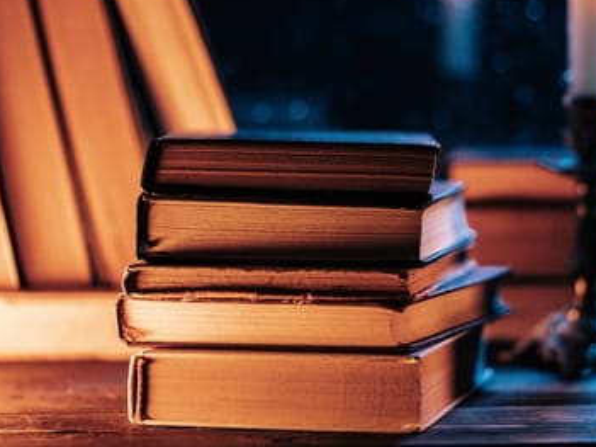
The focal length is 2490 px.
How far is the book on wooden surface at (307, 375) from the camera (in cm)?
146.7
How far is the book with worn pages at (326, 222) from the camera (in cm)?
148.1
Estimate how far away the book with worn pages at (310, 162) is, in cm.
148.5
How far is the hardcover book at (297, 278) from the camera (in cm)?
147.2
